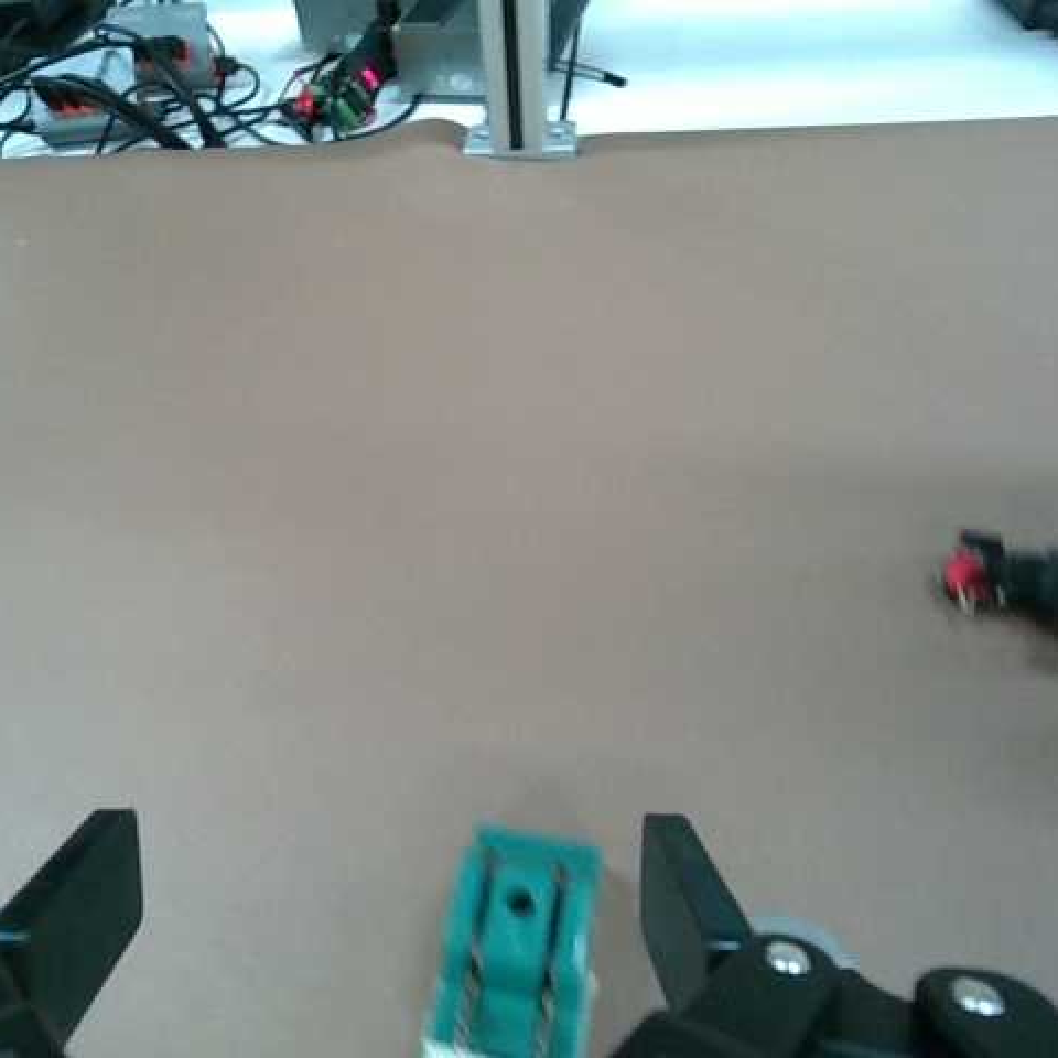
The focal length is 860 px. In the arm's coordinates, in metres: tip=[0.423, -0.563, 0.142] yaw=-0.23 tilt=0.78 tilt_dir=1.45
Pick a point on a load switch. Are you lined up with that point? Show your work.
Load switch: pixel (514, 937)
Spot straight below the gripper: (453, 987)
Offset right in the picture ≈ 0.019 m
Offset up in the picture ≈ 0.010 m
Picture right, in the arm's axes = (cos(yaw), sin(yaw)) = (cos(-0.23), sin(-0.23)) = (0.974, -0.228)
Picture up, in the arm's axes = (-sin(yaw), cos(yaw)) = (0.228, 0.974)
Move = offset right · picture right + offset up · picture up = 0.019 · (0.974, -0.228) + 0.010 · (0.228, 0.974) = (0.021, 0.005) m
New position = tip + move = (0.423, -0.563) + (0.021, 0.005) = (0.444, -0.558) m
Distance to move = √(0.021² + 0.005²) = 0.022 m
Lined up (within 0.02 m)? 0.022 ≥ 0.02, so no
